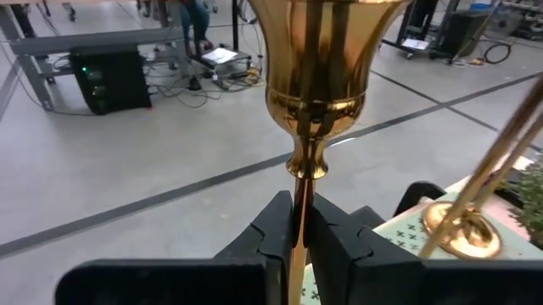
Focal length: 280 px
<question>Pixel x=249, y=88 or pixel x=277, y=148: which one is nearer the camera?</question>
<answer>Pixel x=277, y=148.</answer>
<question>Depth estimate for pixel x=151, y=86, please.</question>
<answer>8 ft.</answer>
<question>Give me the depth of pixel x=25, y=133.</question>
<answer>6 ft.</answer>
